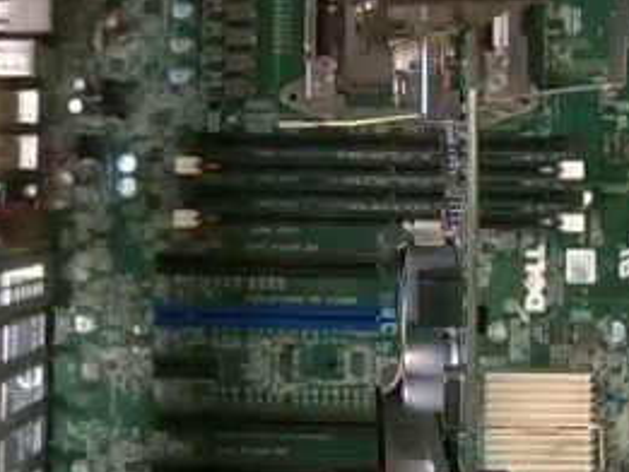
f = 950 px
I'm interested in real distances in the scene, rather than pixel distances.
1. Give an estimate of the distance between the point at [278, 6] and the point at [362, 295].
About 0.121 meters.
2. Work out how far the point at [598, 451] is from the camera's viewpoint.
About 0.372 meters.
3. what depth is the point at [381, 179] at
About 0.377 meters.
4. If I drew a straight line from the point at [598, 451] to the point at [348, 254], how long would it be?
About 0.124 meters.
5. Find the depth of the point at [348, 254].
About 0.381 meters.
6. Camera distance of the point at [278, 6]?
About 0.378 meters.
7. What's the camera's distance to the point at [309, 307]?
About 0.383 meters.
